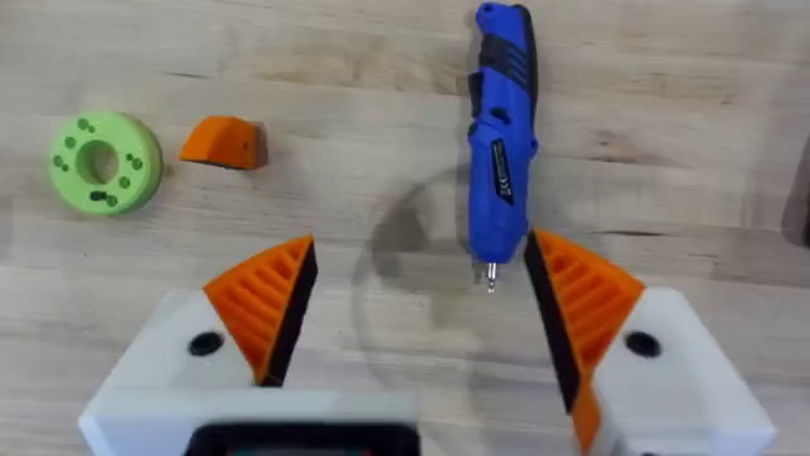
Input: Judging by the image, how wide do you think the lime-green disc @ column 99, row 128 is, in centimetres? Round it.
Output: 9 cm.
